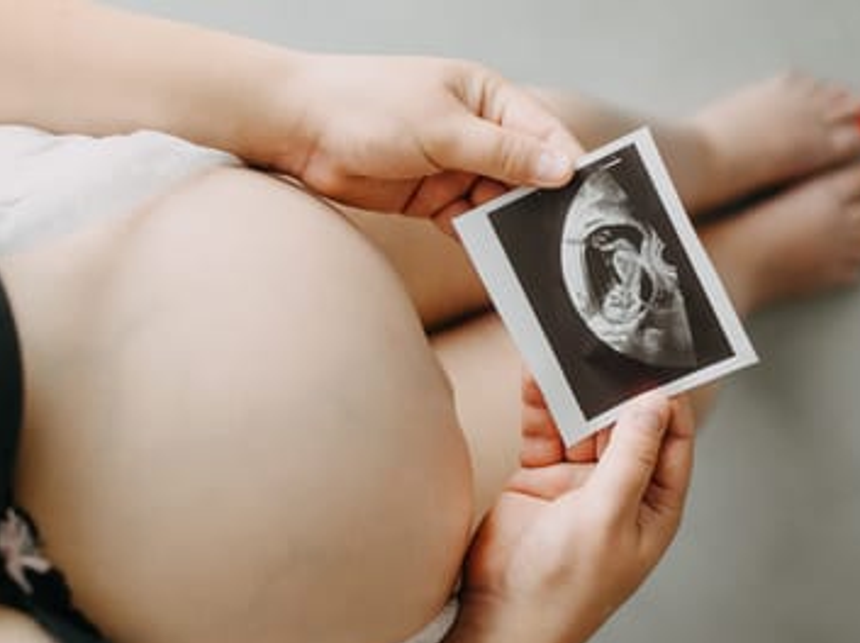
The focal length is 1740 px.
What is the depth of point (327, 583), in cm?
60.0
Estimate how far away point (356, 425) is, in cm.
60.5
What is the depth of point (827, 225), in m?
0.92
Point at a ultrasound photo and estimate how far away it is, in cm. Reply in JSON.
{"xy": [605, 286], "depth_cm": 70.4}
